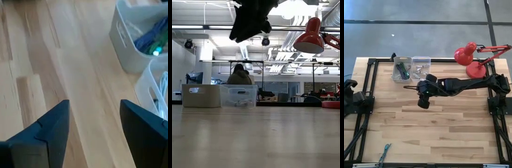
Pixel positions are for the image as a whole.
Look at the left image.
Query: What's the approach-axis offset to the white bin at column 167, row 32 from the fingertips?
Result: Approx. 0.282 m
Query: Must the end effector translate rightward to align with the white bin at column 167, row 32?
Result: Yes
